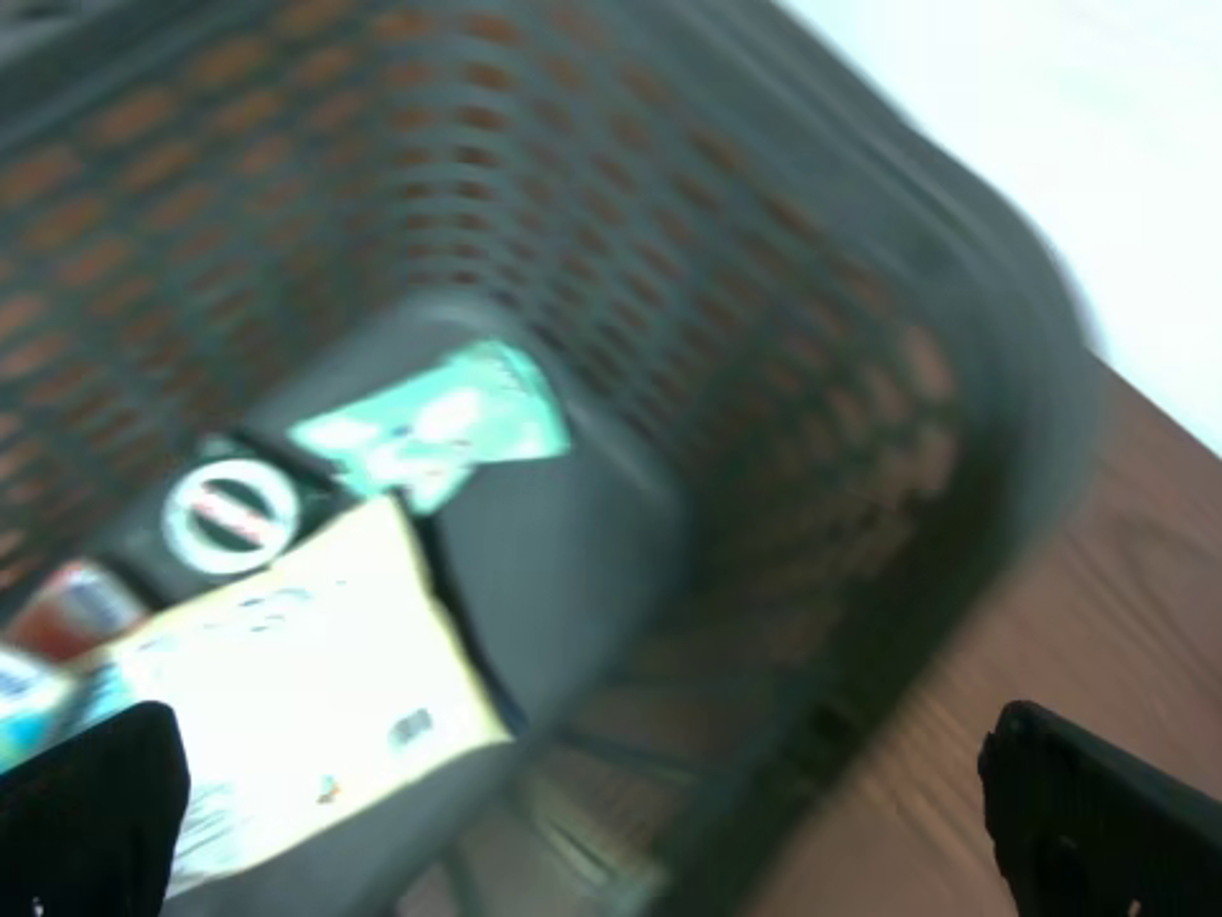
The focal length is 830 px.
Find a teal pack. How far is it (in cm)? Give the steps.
Location: (472, 416)
Edge pixels: (338, 479), (545, 385)
Apparent size = √((545 − 338)² + (479 − 385)²) = 227 px
Physical size ≈ 11.9 cm
Depth = focal length × physical size ÷ apparent size = 830 × 11.9 ÷ 227 = 43.5 cm
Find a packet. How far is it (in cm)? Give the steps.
Location: (311, 676)
Edge pixels: (225, 586), (340, 819)
Apparent size = √((340 − 225)² + (819 − 586)²) = 260 px
Physical size ≈ 11.6 cm
Depth = focal length × physical size ÷ apparent size = 830 × 11.6 ÷ 260 = 37.0 cm
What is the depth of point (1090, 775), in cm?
7.5
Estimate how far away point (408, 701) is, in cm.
37.9
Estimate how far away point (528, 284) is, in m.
0.438
